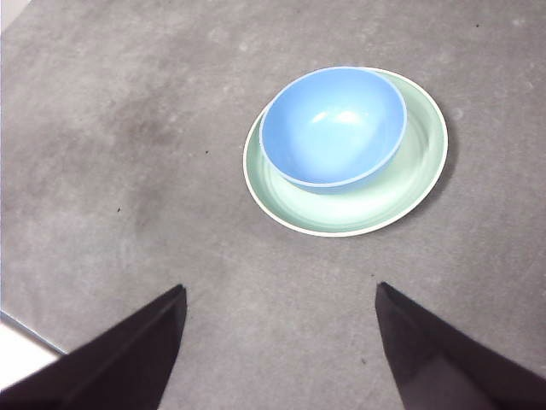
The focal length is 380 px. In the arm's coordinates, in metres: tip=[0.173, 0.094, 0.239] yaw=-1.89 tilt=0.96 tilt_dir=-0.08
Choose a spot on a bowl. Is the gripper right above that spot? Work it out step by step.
Bowl: pixel (333, 124)
Going straight down, the gripper lands at: (366, 382)
Gap right in the image ≈ -0.007 m
Gap up in the image ≈ 0.262 m
Image right, in the arm's axes = (cos(yaw), sin(yaw)) = (cos(-1.89), sin(-1.89)) = (-0.314, -0.949)
Image up, in the arm's axes = (-sin(yaw), cos(yaw)) = (0.949, -0.314)
Move = gap right × image right + gap up × image up = -0.007 × (-0.314, -0.949) + 0.262 × (0.949, -0.314) = (0.251, -0.076) m
Target = tip + move = (0.173, 0.094) + (0.251, -0.076) = (0.424, 0.018) m
Length of the move = √(0.251² + (-0.076)²) = 0.262 m
Lined up (within 0.02 m)? 0.262 ≥ 0.02, so no
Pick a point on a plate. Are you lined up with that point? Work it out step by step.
Plate: pixel (380, 200)
Going straight down, the gripper lands at: (366, 382)
Gap right in the image ≈ 0.032 m
Gap up in the image ≈ 0.158 m
Image right, in the arm's axes = (cos(yaw), sin(yaw)) = (cos(-1.89), sin(-1.89)) = (-0.314, -0.949)
Image up, in the arm's axes = (-sin(yaw), cos(yaw)) = (0.949, -0.314)
Move = gap right × image right + gap up × image up = 0.032 × (-0.314, -0.949) + 0.158 × (0.949, -0.314) = (0.140, -0.080) m
Target = tip + move = (0.173, 0.094) + (0.140, -0.080) = (0.313, 0.014) m
Length of the move = √(0.140² + (-0.080)²) = 0.161 m
Lined up (within 0.02 m)? 0.161 ≥ 0.02, so no
